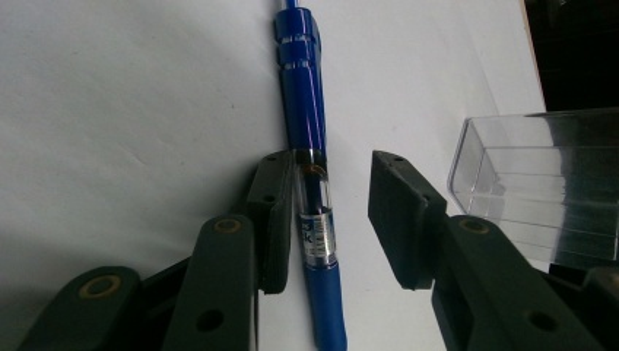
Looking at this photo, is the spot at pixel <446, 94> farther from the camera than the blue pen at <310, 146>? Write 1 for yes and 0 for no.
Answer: 1
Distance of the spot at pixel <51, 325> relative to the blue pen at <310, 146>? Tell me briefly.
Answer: About 7.8 cm, straight-line.
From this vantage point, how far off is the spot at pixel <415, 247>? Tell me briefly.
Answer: 7.7 cm, roughly.
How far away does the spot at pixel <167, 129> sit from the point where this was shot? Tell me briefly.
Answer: Depth: 8.3 cm.
